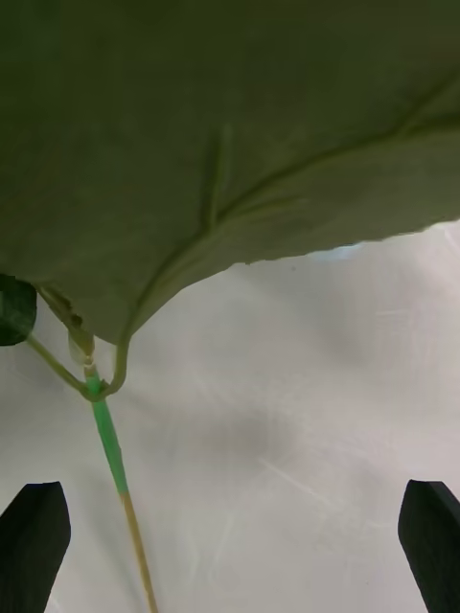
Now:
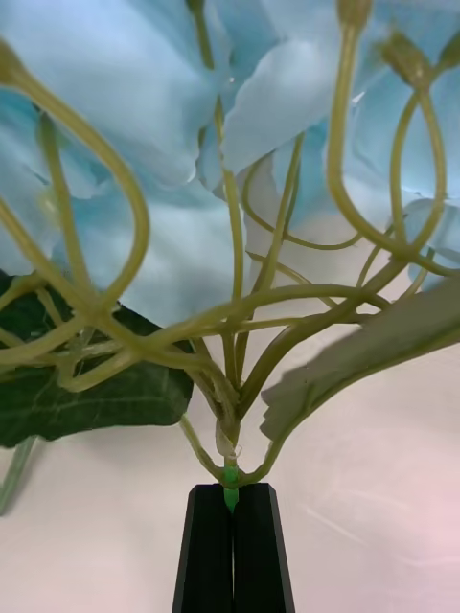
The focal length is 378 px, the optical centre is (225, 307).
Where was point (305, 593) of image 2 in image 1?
[264, 566]
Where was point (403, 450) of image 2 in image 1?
[396, 398]
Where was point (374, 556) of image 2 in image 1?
[347, 522]
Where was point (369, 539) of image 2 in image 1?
[344, 503]
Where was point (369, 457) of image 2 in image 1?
[355, 405]
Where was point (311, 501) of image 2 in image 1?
[282, 457]
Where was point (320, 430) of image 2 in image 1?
[301, 369]
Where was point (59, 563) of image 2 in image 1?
out of view
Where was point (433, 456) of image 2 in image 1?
[428, 406]
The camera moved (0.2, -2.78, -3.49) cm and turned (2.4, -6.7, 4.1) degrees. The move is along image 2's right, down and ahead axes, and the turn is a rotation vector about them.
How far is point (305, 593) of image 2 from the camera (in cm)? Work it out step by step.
In image 1: (264, 566)
Lens distortion: small
With the camera's turn undone = (264, 566) rotated by (-2.4, 6.7, -4.1) degrees = (332, 591)
Parallax in x = 332 - 305 = 27 px
Pixels from centre = 332 - 225 = 107 px
Depth = (focal length × move right - pixels from centre × move ahead) / parallax = (378 × 0.2 - 107 × (-3.49)) / 27 = (75.6 - (-373.43)) / 27 = 449.03 / 27 = 16.6 cm
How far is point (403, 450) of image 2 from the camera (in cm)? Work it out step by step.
In image 1: (396, 398)
Lens distortion: small
With the camera's turn undone = (396, 398) rotated by (-2.4, 6.7, -4.1) degrees = (462, 406)
Parallax in x = 462 - 403 = 59 px
Pixels from centre = 462 - 225 = 237 px
Depth = (focal length × move right - pixels from centre × move ahead) / parallax = (378 × 0.2 - 237 × (-3.49)) / 59 = (75.6 - (-827.13)) / 59 = 902.73 / 59 = 15.3 cm
